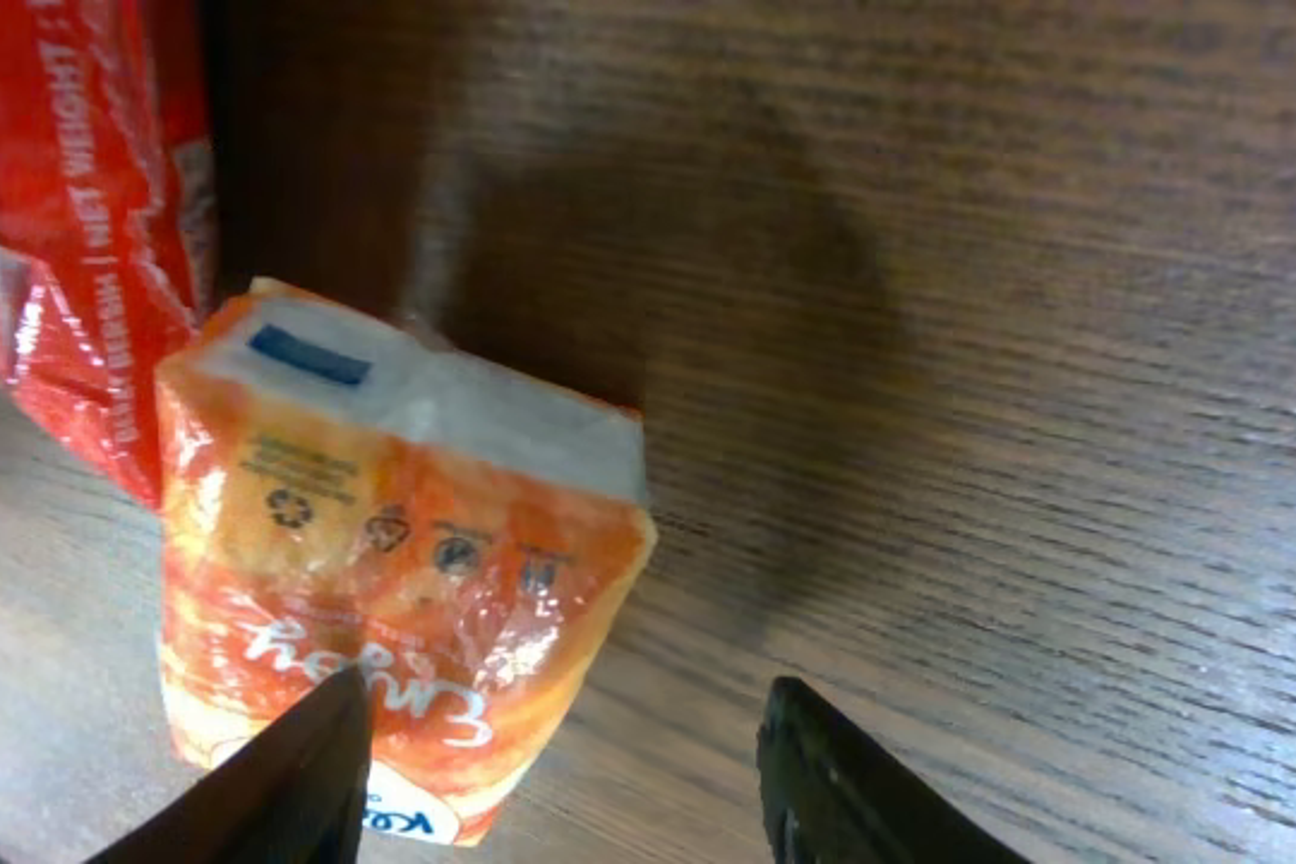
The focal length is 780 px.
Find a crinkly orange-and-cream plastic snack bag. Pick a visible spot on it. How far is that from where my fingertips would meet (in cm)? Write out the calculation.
Where the fingertips would meet: at (560, 715), depth ≈ 9.5 cm
Crinkly orange-and-cream plastic snack bag: at (411, 529), depth ≈ 8.2 cm
Ahead = object depth − fingertip depth = 8.2 − 9.5 = -1.3 cm
Right of the fingertips ≈ -1.6 cm
Down from the fingertips ≈ -2.4 cm
Straight-line distance = √(ahead² + right² + down²) = √((-1.3)² + (-1.6)² + (-2.4)²) = 3.2 cm
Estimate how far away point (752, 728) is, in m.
0.114
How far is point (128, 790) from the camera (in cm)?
25.5
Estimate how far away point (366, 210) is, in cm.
10.7
